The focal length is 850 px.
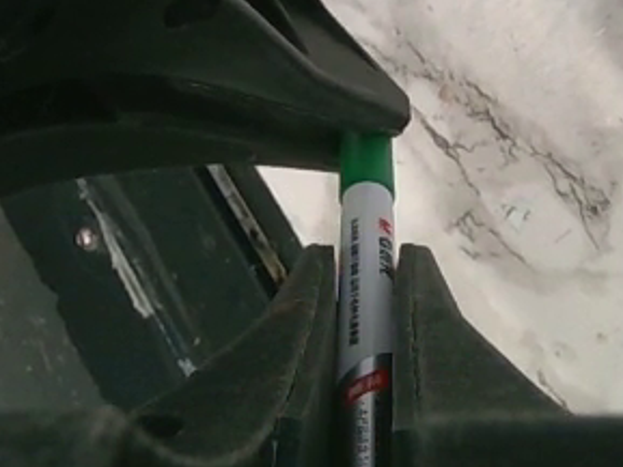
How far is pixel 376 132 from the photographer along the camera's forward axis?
6.90 inches

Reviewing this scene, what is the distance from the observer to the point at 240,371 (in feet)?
0.315

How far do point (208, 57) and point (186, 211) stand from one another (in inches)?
10.15

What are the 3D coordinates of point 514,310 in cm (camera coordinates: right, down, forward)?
(7.2, 2.7, 29.8)

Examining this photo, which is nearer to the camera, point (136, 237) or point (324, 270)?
point (324, 270)

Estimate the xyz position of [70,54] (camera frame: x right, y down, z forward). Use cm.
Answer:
(-2.7, -2.1, 9.9)

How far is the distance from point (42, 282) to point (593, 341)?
11.32 inches

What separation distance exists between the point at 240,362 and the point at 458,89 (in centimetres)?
21.3

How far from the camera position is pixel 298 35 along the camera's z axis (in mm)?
155

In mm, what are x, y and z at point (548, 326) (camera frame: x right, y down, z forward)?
(82, 32, 291)

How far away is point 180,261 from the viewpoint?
39.0 cm

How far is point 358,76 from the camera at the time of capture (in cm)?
16.9

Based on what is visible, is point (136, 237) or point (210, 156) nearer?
point (210, 156)

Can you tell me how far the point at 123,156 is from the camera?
0.139m

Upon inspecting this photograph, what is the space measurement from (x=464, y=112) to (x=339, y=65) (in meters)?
0.138

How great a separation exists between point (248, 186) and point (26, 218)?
5.77 inches

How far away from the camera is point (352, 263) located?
0.451 ft

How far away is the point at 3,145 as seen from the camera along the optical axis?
111 millimetres

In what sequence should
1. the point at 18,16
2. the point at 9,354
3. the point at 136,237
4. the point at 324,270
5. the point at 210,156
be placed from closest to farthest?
1. the point at 18,16
2. the point at 324,270
3. the point at 210,156
4. the point at 136,237
5. the point at 9,354

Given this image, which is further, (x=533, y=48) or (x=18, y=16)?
(x=533, y=48)

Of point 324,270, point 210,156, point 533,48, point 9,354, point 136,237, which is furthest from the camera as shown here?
point 9,354

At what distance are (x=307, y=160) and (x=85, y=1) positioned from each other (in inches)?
3.34

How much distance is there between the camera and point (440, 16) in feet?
0.955
